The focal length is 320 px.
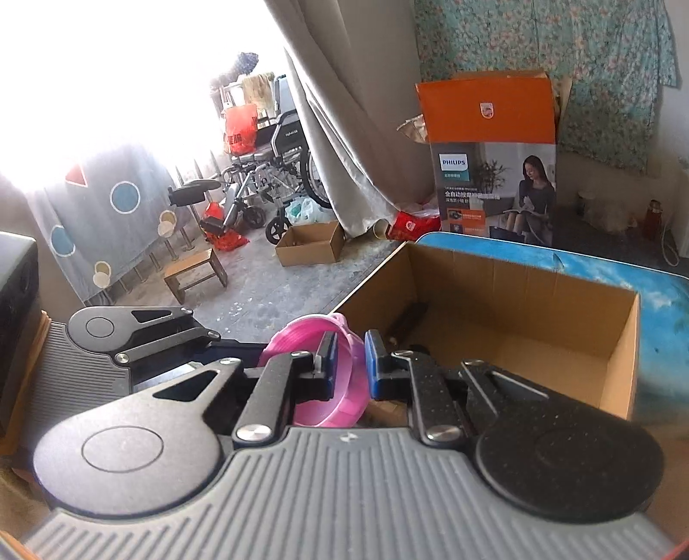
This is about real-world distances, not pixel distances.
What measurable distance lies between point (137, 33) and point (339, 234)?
6.791 ft

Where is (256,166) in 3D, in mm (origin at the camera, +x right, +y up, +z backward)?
(-554, 584, -1794)

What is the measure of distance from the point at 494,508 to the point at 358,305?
37.3 cm

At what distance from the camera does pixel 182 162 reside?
2065mm

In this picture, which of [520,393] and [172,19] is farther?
[172,19]

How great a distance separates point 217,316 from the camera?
145.5 centimetres

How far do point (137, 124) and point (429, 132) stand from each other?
1955 millimetres

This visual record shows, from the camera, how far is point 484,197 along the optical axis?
1072 mm

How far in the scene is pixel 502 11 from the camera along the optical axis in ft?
3.467

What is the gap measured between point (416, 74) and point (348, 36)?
55.1 centimetres

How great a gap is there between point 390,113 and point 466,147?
0.564 meters

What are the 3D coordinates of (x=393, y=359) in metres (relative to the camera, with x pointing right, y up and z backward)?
(0.014, -0.031, -0.101)

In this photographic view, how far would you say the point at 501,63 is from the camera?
1.244m

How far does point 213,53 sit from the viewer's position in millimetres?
1860

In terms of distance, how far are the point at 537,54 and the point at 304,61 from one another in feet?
3.584

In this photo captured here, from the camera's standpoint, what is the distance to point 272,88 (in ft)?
7.383

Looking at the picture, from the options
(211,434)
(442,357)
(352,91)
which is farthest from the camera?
(352,91)

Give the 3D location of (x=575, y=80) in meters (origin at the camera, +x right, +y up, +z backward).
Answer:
(1.061, 0.864, -1.043)

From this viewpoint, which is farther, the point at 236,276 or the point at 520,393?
the point at 236,276

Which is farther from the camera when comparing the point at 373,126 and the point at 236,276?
the point at 236,276

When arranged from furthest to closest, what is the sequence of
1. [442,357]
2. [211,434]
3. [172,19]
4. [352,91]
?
[172,19], [352,91], [442,357], [211,434]

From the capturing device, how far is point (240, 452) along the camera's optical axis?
0.050 m

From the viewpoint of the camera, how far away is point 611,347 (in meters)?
0.292
